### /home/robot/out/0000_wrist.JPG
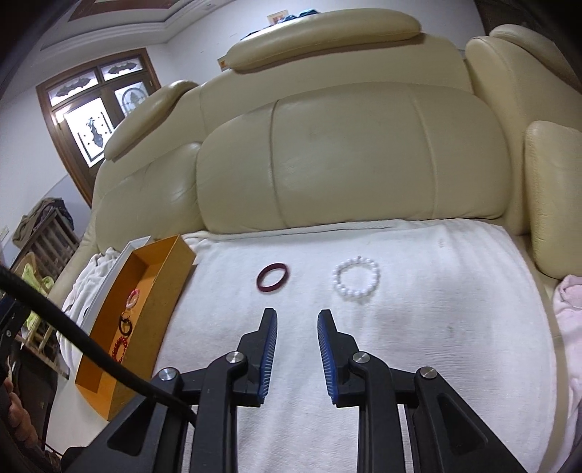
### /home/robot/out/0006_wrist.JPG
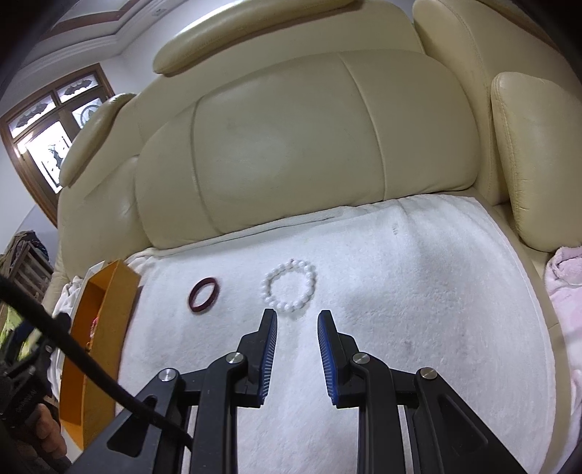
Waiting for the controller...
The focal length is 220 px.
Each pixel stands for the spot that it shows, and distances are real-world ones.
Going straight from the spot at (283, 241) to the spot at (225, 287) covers 10.1 cm.
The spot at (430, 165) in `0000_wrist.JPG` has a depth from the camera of 29.7 cm.
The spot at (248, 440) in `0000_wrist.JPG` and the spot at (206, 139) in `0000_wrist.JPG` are 61.3 cm apart.
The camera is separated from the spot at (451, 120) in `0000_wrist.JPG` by 27.1 cm.
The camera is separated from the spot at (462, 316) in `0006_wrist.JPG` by 16.0 cm.
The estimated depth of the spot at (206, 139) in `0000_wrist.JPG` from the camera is 48.7 cm.
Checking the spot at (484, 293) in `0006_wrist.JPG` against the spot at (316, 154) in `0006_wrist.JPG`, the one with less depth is the spot at (484, 293) in `0006_wrist.JPG`.
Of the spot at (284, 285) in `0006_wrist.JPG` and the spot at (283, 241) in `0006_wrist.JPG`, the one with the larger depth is the spot at (283, 241) in `0006_wrist.JPG`.
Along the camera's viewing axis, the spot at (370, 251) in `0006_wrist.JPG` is 24.8 cm out.
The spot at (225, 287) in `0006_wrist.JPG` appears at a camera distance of 28.5 cm.
